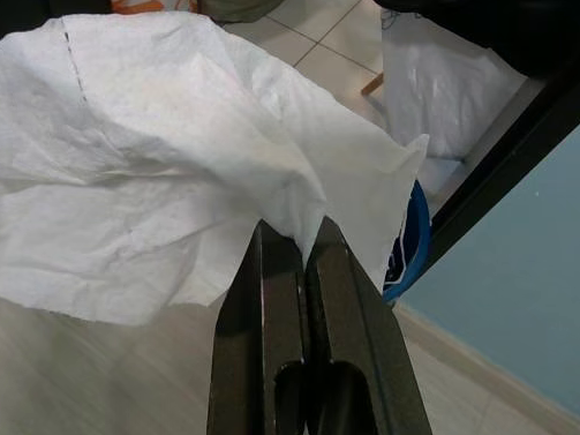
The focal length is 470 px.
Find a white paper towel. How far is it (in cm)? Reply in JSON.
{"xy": [120, 149], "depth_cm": 11.4}
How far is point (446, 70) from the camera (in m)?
0.733
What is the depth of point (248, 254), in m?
0.083
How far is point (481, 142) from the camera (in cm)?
68.0
